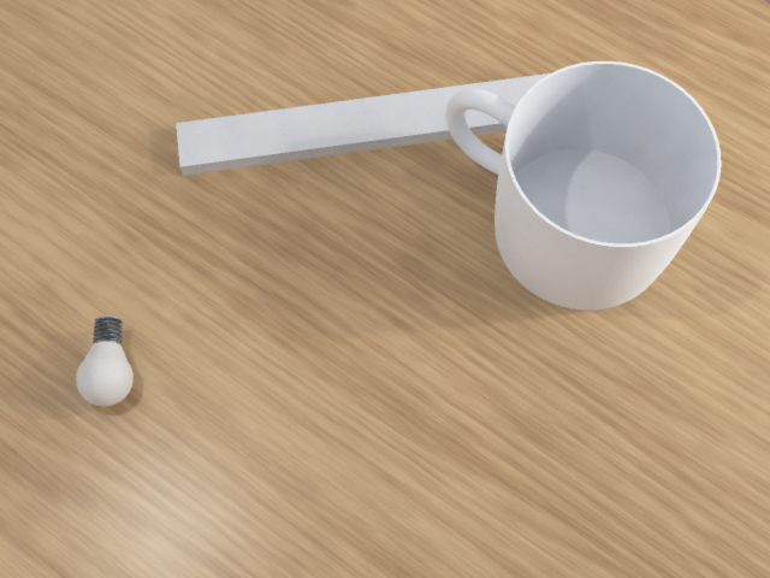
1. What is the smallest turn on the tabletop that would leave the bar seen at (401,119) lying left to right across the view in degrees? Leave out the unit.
9
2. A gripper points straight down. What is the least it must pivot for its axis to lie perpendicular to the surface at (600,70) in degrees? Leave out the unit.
89
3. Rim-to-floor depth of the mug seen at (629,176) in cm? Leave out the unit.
7.3
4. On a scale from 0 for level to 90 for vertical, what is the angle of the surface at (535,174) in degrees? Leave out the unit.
0
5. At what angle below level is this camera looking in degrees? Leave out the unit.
67
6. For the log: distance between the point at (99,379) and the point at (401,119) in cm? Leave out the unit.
21.0
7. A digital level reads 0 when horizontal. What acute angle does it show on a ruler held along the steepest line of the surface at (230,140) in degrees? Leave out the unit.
0
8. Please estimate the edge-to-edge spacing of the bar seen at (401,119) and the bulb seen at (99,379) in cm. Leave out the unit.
9.1
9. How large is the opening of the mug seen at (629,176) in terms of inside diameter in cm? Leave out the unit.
9.5
